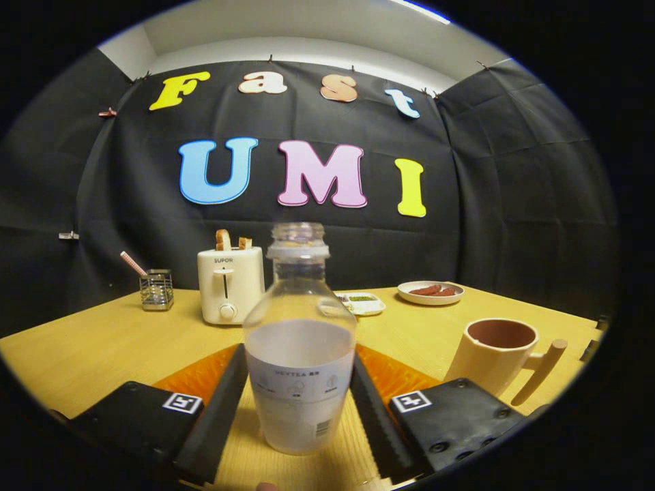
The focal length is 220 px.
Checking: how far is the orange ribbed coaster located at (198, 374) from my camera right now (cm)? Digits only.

9.0

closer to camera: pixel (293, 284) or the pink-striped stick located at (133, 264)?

pixel (293, 284)

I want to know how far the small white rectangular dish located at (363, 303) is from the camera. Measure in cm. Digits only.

49.8

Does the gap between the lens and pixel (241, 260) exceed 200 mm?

yes

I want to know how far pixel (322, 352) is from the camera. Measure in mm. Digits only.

97

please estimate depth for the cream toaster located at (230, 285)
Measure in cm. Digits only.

35.3

